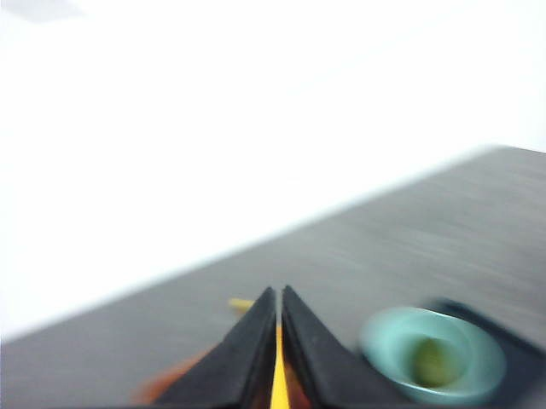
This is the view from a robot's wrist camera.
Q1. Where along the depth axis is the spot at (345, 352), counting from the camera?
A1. About 8.3 centimetres

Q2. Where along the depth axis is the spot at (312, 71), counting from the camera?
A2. About 77.1 centimetres

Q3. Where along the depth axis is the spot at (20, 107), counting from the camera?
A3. About 55.4 centimetres

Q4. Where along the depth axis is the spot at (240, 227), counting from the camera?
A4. About 79.7 centimetres

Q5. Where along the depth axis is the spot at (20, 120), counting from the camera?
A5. About 55.9 centimetres

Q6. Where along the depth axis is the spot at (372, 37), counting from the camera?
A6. About 81.0 centimetres

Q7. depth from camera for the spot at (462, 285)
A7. About 59.7 centimetres

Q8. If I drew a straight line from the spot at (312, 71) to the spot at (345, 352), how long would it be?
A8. About 75.1 centimetres

